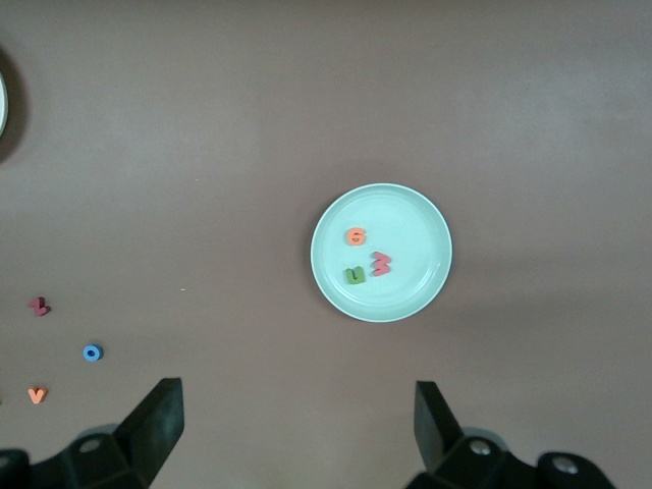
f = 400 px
<question>Camera-to-green plate at pixel (408, 219) range, in cm? Round it. Spell it out.</question>
<answer>fifty-six centimetres</answer>
<question>Work out how far the point at (275, 272) is from the camera's viewpoint. Use cm. Round it. Spell it out.</question>
<answer>fifty-eight centimetres</answer>
<question>What depth does the camera see the point at (218, 442) at, in cm? Round it. Spell it out.</question>
<answer>sixty-three centimetres</answer>
<question>Report the depth value at the point at (415, 199). Use cm. Round it. Spell it out.</question>
<answer>fifty-five centimetres</answer>
<question>The point at (598, 371) — depth, in cm? Round it. Spell it out.</question>
<answer>sixty-one centimetres</answer>
<question>Estimate the real-world distance between the point at (388, 331) and the point at (238, 65). Use cm. Round it. Spell it out.</question>
<answer>forty-four centimetres</answer>
